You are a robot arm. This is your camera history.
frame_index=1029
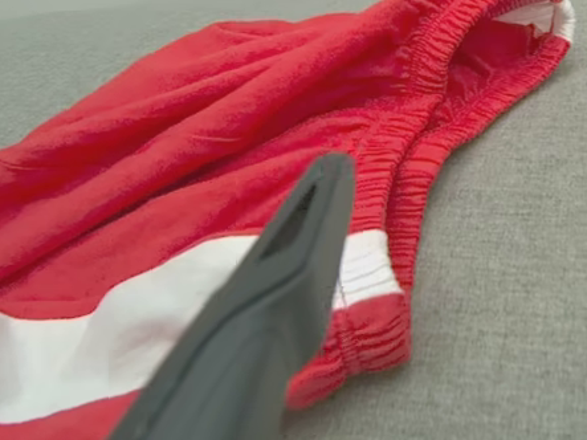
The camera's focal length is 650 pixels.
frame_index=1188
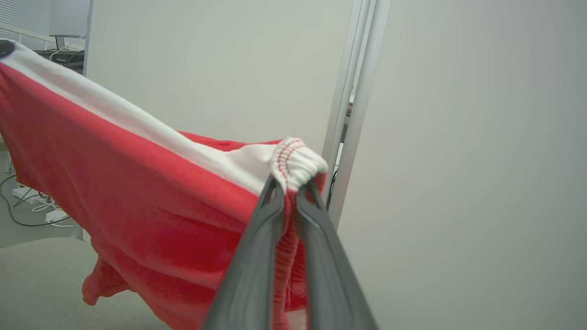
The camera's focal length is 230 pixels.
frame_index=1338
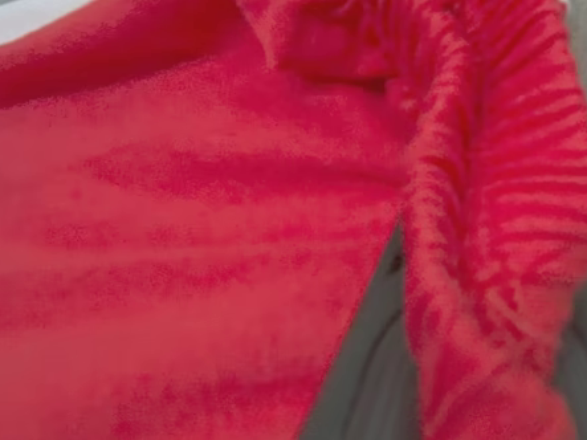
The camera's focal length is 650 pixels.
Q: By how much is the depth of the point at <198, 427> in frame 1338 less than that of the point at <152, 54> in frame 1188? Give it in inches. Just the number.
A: 21.6
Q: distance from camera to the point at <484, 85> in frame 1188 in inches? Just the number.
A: 15.3
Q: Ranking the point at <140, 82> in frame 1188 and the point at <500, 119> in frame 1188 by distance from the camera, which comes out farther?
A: point at <140, 82> in frame 1188
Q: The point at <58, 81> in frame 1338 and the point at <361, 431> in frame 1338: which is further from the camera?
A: point at <58, 81> in frame 1338
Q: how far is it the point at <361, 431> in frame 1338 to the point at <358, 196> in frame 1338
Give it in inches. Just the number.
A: 2.1
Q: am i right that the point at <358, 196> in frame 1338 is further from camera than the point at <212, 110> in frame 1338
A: Nope.
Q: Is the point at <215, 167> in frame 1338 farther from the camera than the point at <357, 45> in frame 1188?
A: Nope.
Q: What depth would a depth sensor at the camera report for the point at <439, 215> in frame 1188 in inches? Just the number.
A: 18.0
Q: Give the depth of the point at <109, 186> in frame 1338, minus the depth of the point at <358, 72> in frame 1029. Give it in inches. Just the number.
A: -3.9
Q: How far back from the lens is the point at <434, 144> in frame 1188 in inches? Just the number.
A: 17.2
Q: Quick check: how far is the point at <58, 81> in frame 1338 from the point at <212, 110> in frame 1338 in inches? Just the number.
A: 2.1
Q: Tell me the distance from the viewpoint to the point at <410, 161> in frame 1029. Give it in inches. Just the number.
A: 8.8
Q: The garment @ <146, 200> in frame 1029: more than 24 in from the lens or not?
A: Nope.
